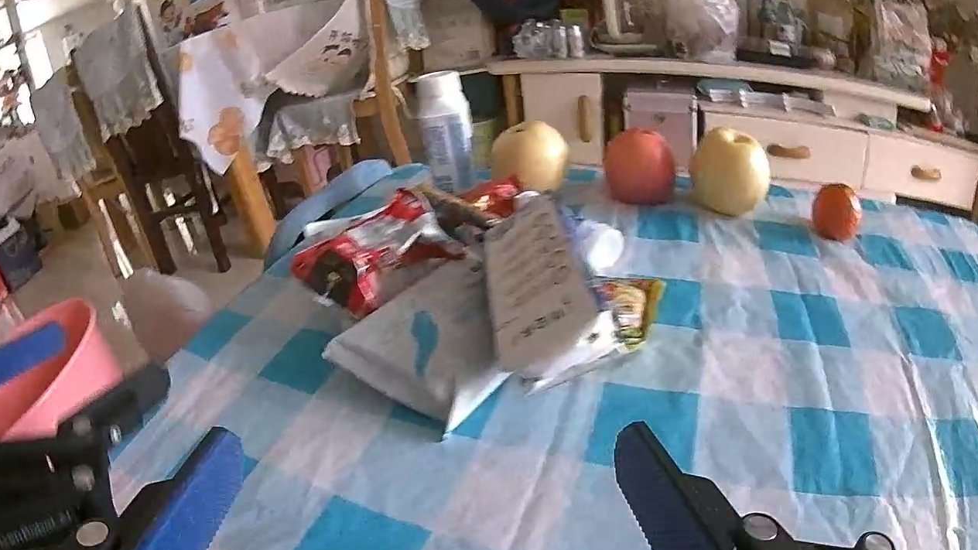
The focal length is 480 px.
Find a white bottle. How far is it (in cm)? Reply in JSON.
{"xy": [446, 128], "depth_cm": 44.0}
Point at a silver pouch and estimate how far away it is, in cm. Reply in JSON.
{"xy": [422, 353], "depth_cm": 25.6}
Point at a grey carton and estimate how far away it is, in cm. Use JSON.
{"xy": [531, 283], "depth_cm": 24.1}
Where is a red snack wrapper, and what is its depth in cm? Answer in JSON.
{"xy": [368, 260], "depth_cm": 29.4}
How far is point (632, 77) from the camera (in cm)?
123.6
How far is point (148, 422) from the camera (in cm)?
29.0
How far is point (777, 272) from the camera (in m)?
0.294
